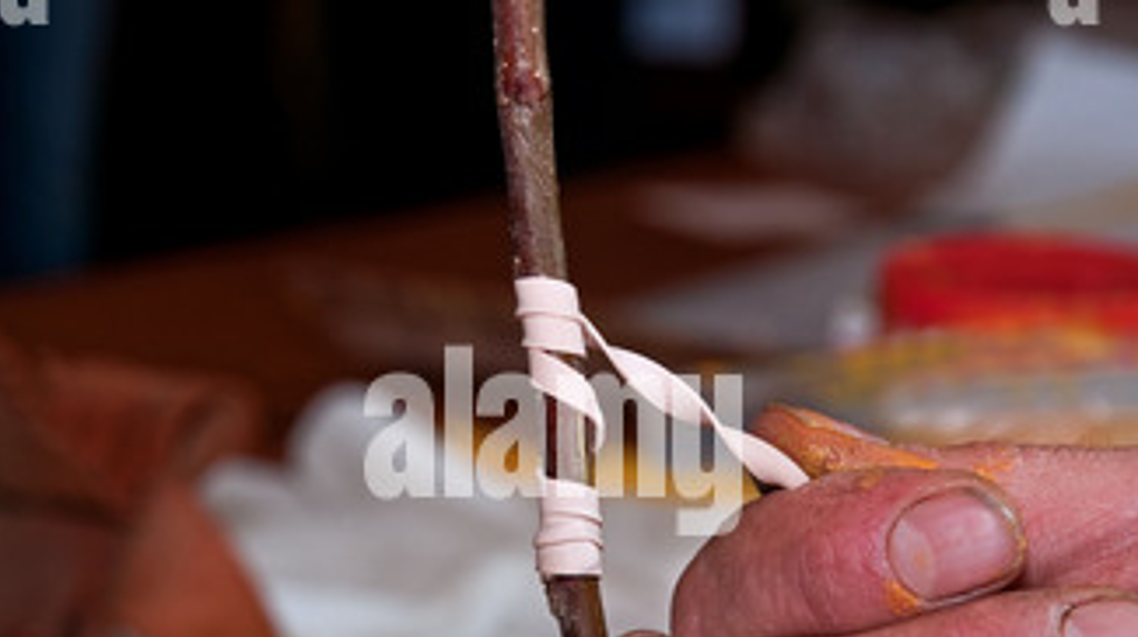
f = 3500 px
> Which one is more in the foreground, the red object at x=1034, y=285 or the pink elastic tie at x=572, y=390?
The pink elastic tie
